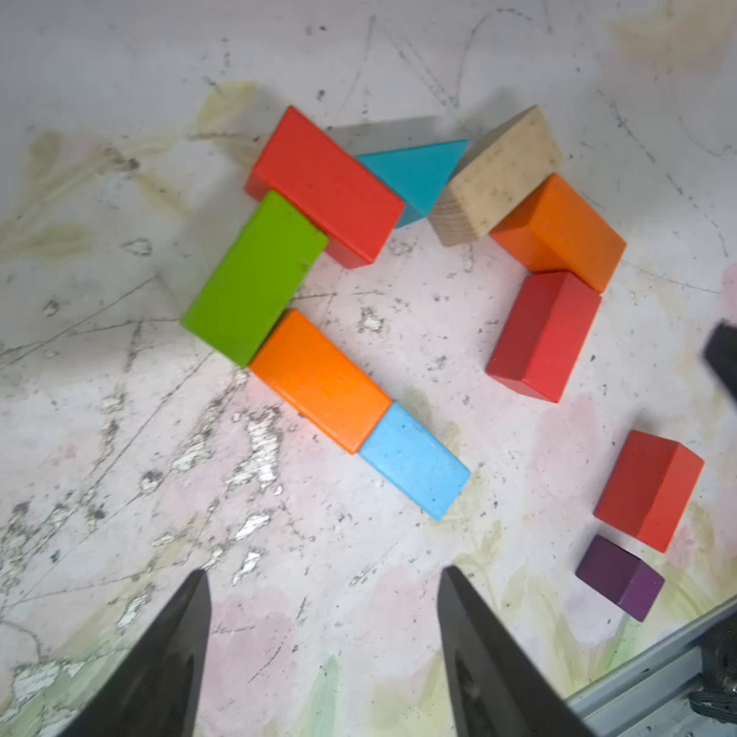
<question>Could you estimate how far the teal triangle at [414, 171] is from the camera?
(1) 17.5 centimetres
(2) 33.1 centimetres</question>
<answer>(1) 17.5 centimetres</answer>
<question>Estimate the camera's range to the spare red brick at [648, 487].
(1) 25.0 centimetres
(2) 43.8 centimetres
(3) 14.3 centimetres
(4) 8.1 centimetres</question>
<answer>(1) 25.0 centimetres</answer>
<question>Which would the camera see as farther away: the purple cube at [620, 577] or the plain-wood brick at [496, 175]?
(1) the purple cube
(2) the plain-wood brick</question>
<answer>(1) the purple cube</answer>
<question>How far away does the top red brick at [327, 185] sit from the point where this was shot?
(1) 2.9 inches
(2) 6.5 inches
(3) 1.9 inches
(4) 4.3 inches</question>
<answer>(2) 6.5 inches</answer>
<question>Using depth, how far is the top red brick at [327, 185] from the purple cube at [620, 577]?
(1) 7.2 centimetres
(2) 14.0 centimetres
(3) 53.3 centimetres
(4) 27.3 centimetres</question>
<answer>(4) 27.3 centimetres</answer>
